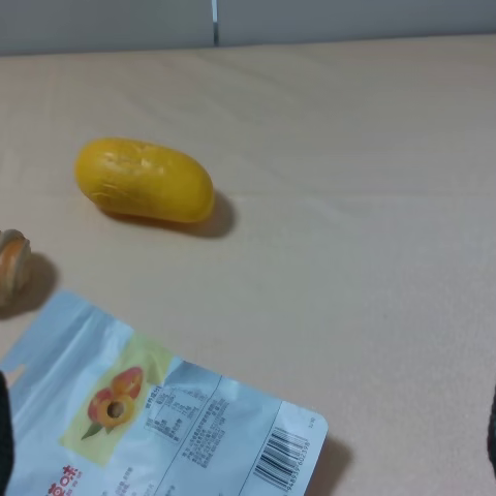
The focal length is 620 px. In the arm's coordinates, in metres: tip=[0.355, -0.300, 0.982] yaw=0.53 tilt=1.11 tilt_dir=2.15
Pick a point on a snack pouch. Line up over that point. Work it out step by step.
Snack pouch: pixel (158, 414)
Where the gripper would land: below the image
Offset right in the image ~ -0.067 m
Offset up in the image ~ 0.111 m
Image right, in the arm's axes = (cos(yaw), sin(yaw)) = (cos(0.53), sin(0.53)) = (0.863, 0.506)
Image up, in the arm's axes = (-sin(yaw), cos(yaw)) = (-0.506, 0.863)
Move = offset right * image right + offset up * image up = -0.067 * (0.863, 0.506) + 0.111 * (-0.506, 0.863) = (-0.114, 0.062) m
Goal = tip + move = (0.355, -0.300) + (-0.114, 0.062) = (0.241, -0.238) m
Distance to move = sqrt((-0.114)**2 + 0.062**2) = 0.130 m
Lined up before moving (within 0.02 m)? 0.130 >= 0.02, so no
